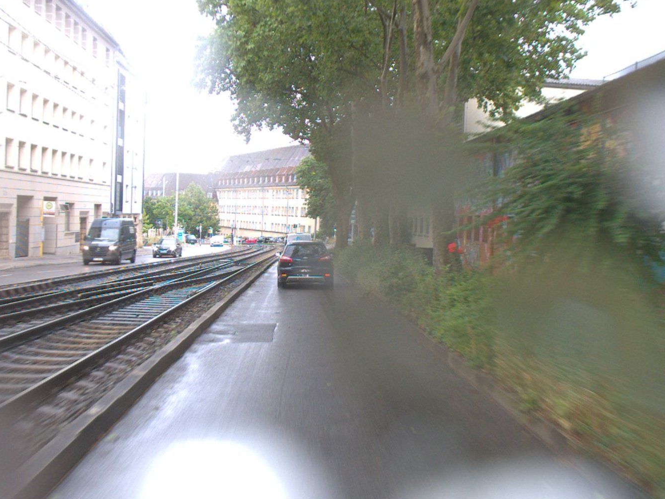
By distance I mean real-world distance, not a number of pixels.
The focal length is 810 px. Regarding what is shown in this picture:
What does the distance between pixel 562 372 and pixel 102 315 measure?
11.1 m

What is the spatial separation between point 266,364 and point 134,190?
237 feet

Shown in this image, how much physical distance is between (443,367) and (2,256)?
40.3 metres

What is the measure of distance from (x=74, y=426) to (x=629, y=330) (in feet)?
13.7

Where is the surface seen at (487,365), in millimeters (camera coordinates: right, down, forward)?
(1649, 1182, 8634)

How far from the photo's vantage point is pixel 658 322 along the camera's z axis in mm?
5788

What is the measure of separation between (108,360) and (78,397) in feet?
7.85

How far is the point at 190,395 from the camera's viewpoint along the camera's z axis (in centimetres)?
745

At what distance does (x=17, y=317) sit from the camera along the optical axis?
45.6ft

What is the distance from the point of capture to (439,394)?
781 cm

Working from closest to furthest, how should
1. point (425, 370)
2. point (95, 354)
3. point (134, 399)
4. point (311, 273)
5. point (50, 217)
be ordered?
point (134, 399), point (425, 370), point (95, 354), point (311, 273), point (50, 217)

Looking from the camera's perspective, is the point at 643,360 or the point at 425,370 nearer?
the point at 643,360

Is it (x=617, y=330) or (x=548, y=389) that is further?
(x=548, y=389)

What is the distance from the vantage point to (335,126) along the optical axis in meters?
59.3

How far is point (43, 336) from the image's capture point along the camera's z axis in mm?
11856

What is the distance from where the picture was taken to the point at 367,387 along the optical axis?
26.6 feet

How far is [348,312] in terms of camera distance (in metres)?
16.0

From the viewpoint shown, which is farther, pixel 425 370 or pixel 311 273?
pixel 311 273

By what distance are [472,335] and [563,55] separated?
2118 cm

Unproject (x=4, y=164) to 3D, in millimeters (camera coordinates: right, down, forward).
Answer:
(-17797, -4403, 43344)

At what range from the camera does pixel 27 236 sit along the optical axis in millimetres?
48198

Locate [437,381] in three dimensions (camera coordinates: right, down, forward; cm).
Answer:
(110, 131, 847)

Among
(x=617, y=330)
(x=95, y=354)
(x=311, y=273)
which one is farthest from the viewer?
(x=311, y=273)
